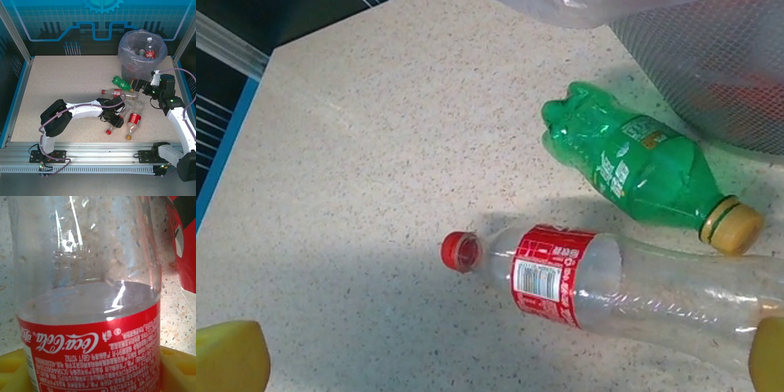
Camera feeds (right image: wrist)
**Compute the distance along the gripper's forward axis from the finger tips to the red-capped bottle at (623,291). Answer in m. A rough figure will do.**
0.14 meters.

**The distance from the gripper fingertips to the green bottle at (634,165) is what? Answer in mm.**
It's 215 millimeters.

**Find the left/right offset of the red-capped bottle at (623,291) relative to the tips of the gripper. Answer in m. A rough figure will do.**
Roughly 0.07 meters right for the red-capped bottle at (623,291).

